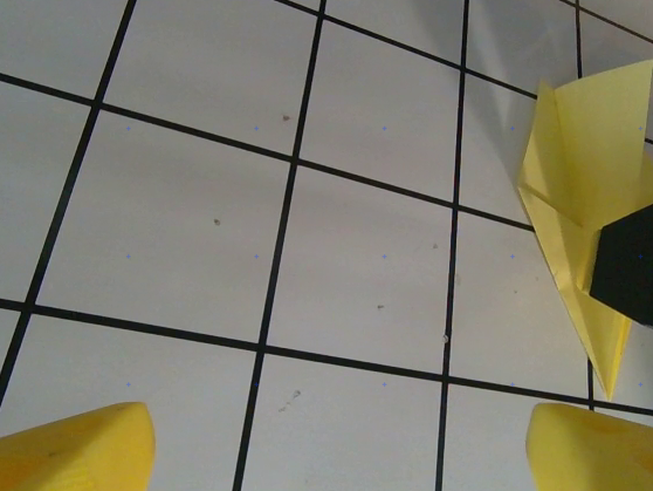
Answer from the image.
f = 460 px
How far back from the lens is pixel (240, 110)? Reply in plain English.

It's about 247 millimetres away.

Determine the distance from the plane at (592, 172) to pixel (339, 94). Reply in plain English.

Estimated: 172 millimetres.

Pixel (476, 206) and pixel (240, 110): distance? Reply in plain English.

About 148 millimetres.

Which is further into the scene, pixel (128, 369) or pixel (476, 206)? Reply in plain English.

Pixel (476, 206) sits farther back.

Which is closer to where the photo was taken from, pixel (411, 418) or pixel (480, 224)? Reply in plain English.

It's pixel (411, 418).

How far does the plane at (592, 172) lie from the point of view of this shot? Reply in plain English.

Somewhere near 298 millimetres.

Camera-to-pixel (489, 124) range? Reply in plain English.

Estimated at 301 millimetres.

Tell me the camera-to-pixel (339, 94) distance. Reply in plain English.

Roughly 270 millimetres from the viewpoint.

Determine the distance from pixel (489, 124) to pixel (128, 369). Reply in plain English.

It comes to 254 millimetres.

